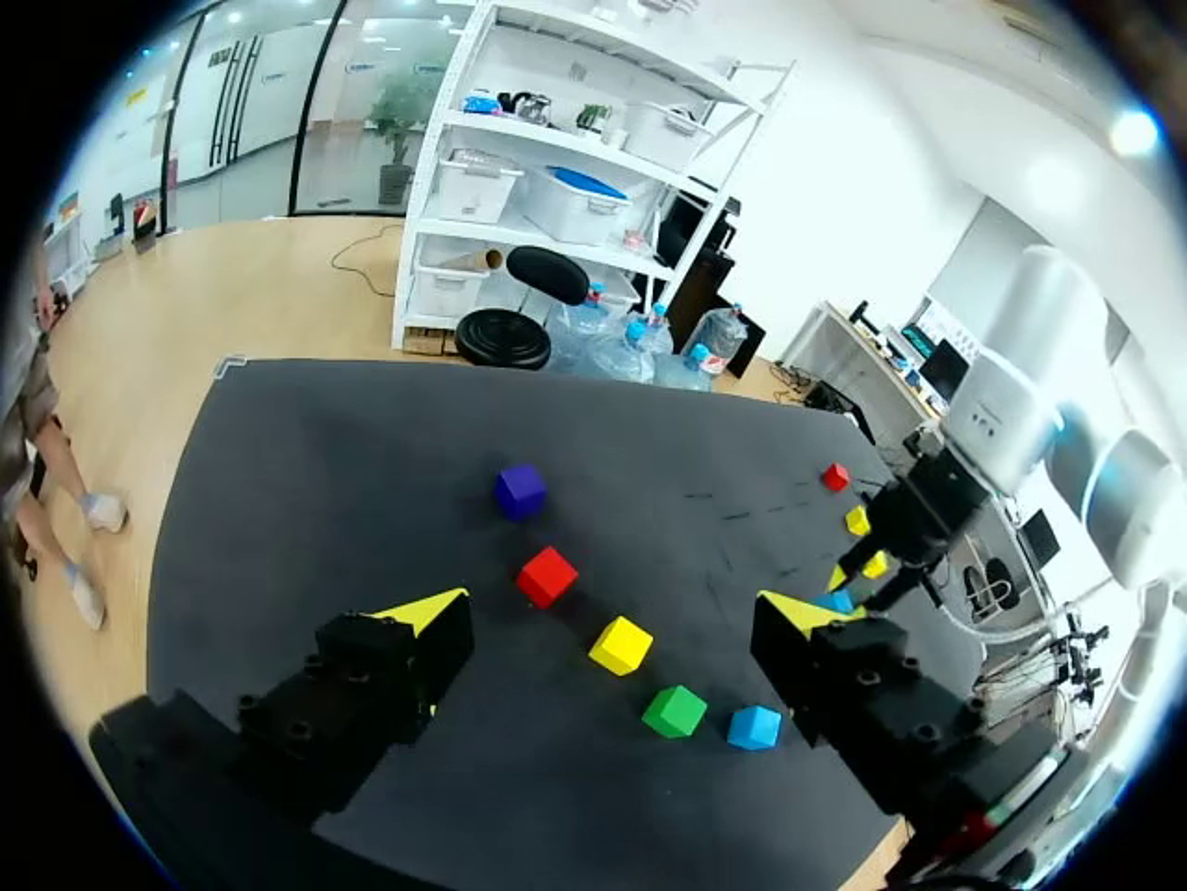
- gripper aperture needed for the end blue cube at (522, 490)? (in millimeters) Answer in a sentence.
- In reality, the end blue cube at (522, 490) is 39 millimeters wide.
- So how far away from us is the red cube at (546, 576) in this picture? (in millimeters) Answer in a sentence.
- The camera sees the red cube at (546, 576) at a depth of 261 millimeters.
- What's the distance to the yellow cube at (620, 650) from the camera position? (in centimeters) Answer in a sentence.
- The range from the camera to the yellow cube at (620, 650) is 24.4 centimeters.
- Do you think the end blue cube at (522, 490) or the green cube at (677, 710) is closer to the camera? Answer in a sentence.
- Of the end blue cube at (522, 490) and the green cube at (677, 710), the one in front from the camera's view is the green cube.
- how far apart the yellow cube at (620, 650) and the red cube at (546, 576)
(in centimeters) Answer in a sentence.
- The yellow cube at (620, 650) and the red cube at (546, 576) sit about 7.4 centimeters from each other.
